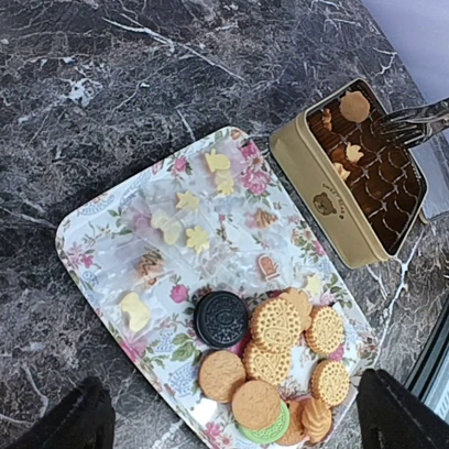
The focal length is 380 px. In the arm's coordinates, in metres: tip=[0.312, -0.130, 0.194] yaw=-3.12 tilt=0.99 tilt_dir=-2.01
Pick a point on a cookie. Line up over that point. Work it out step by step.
Cookie: at (221, 374)
Going straight down, the gripper lands at: (88, 366)
Error right in the picture ≈ 0.102 m
Error up in the picture ≈ -0.004 m
Picture right, in the arm's axes = (cos(yaw), sin(yaw)) = (cos(-3.12), sin(-3.12)) = (-1.000, -0.022)
Picture up, in the arm's axes = (-sin(yaw), cos(yaw)) = (0.022, -1.000)
Move = error right × picture right + error up × picture up = 0.102 × (-1.000, -0.022) + (-0.004) × (0.022, -1.000) = (-0.102, 0.002) m
New position = tip + move = (0.312, -0.130) + (-0.102, 0.002) = (0.210, -0.128) m
Distance to move = √((-0.102)² + 0.002²) = 0.102 m
Lined up before the move (within 0.02 m)? 0.102 ≥ 0.02, so no
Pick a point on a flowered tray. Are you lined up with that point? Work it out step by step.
Flowered tray: at (107, 234)
Going straight down, the gripper lands at: (88, 366)
Error right in the picture ≈ 0.005 m
Error up in the picture ≈ 0.096 m
Picture right, in the arm's axes = (cos(yaw), sin(yaw)) = (cos(-3.12), sin(-3.12)) = (-1.000, -0.022)
Picture up, in the arm's axes = (-sin(yaw), cos(yaw)) = (0.022, -1.000)
Move = error right × picture right + error up × picture up = 0.005 × (-1.000, -0.022) + 0.096 × (0.022, -1.000) = (-0.003, -0.096) m
New position = tip + move = (0.312, -0.130) + (-0.003, -0.096) = (0.309, -0.226) m
Distance to move = √((-0.003)² + (-0.096)²) = 0.096 m
Lined up (within 0.02 m)? 0.096 ≥ 0.02, so no
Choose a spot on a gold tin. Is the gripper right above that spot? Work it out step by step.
Gold tin: at (387, 185)
Going straight down, the gripper lands at: (88, 366)
Error right in the picture ≈ 0.305 m
Error up in the picture ≈ 0.192 m
Picture right, in the arm's axes = (cos(yaw), sin(yaw)) = (cos(-3.12), sin(-3.12)) = (-1.000, -0.022)
Picture up, in the arm's axes = (-sin(yaw), cos(yaw)) = (0.022, -1.000)
Move = error right × picture right + error up × picture up = 0.305 × (-1.000, -0.022) + 0.192 × (0.022, -1.000) = (-0.301, -0.199) m
New position = tip + move = (0.312, -0.130) + (-0.301, -0.199) = (0.011, -0.329) m
Distance to move = √((-0.301)² + (-0.199)²) = 0.361 m
Lined up (within 0.02 m)? 0.361 ≥ 0.02, so no
